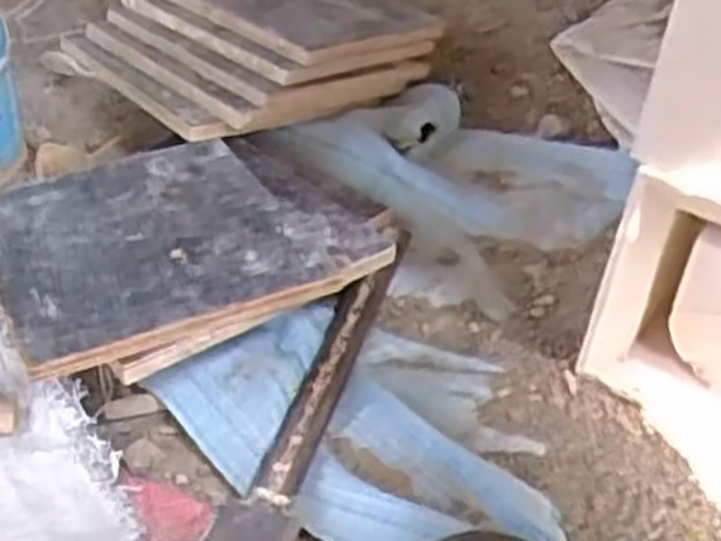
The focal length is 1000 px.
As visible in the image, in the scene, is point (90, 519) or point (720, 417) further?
point (720, 417)

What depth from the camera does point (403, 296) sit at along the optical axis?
0.864 m

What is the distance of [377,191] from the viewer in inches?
36.29

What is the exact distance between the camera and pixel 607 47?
3.905 feet

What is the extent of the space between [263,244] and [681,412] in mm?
338

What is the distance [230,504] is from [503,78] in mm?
629

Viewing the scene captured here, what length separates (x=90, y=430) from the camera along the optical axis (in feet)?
2.379

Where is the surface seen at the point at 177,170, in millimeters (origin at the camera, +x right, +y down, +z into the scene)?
(-161, -88, 866)

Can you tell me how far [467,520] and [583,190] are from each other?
0.407m

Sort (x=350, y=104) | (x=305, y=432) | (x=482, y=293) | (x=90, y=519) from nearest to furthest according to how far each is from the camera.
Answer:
(x=90, y=519) < (x=305, y=432) < (x=482, y=293) < (x=350, y=104)

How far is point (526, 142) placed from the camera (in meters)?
1.048

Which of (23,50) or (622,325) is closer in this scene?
(622,325)

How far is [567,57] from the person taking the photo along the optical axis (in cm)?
117.6

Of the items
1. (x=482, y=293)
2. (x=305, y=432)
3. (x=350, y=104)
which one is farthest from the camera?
(x=350, y=104)

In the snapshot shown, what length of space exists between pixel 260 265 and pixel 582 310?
28.1cm

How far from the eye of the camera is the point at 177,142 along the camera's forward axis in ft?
2.968

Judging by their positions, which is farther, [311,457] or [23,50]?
[23,50]

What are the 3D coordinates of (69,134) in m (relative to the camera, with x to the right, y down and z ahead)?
(-0.295, -0.139, 0.988)

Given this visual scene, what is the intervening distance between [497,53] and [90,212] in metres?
0.573

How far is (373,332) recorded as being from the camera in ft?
2.721

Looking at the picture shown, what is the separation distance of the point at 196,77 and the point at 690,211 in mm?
469

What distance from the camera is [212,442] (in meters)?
0.738

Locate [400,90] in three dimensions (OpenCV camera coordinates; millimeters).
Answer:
(41, -191, 1072)
